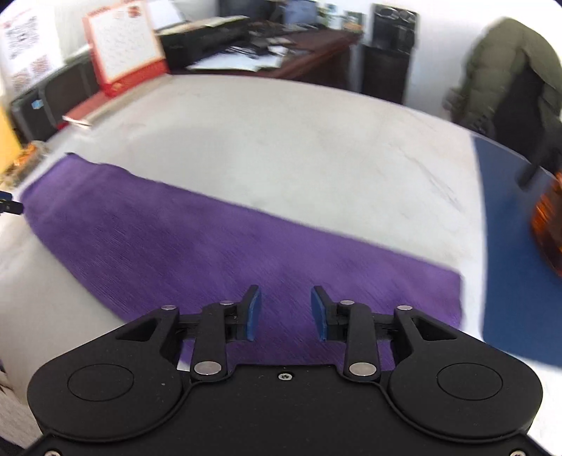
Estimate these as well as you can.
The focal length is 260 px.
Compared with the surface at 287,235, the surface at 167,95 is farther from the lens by 270mm.
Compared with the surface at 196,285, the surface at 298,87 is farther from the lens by 265mm.
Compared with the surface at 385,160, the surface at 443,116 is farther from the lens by 1111mm.
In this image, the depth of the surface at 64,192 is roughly 297mm.
